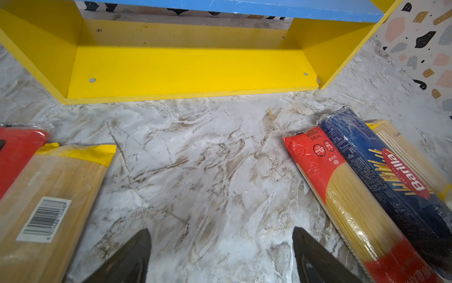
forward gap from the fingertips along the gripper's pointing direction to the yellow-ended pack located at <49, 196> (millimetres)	69
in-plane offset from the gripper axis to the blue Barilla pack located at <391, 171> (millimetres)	268 right, 53 down
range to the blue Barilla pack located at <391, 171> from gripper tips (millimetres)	309
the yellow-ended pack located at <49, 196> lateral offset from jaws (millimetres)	182 left
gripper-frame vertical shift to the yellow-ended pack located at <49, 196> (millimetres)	28 down
